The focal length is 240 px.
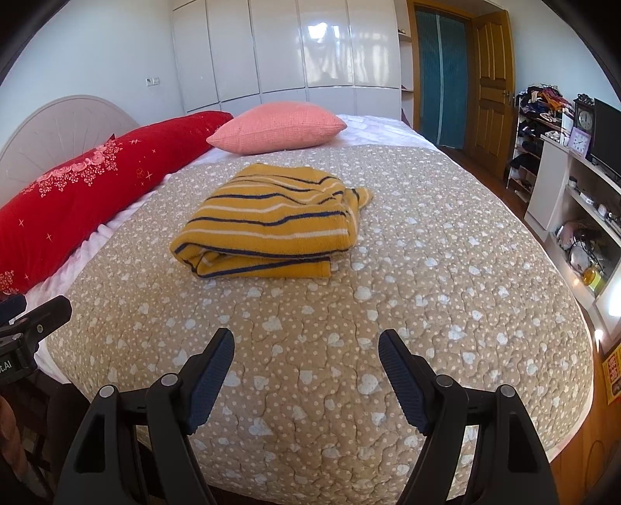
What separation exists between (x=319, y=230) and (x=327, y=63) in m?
2.143

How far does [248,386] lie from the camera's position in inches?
6.86

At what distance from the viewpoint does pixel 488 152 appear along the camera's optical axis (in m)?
1.874

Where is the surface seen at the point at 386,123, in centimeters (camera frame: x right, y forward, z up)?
(41.2, 100.9, 73.7)

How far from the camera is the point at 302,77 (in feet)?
5.246

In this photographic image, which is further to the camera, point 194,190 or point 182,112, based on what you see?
point 182,112

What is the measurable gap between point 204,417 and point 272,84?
2.337 m

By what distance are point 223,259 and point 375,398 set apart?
211mm

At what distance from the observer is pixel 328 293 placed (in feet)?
0.785

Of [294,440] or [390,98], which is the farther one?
[390,98]

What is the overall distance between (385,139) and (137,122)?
186.4 cm

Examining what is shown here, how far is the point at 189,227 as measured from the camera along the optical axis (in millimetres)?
251

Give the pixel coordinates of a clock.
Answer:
(579, 140)

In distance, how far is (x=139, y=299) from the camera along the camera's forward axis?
0.833 feet

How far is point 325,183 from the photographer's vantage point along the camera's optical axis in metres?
0.321

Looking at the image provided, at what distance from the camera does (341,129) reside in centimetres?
57.6

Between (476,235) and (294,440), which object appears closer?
(294,440)

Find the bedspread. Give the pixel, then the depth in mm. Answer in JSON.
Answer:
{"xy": [388, 280], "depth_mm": 243}

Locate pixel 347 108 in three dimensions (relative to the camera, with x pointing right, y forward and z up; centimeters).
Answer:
(36.7, 175.9, 140.7)

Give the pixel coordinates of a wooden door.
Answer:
(493, 78)
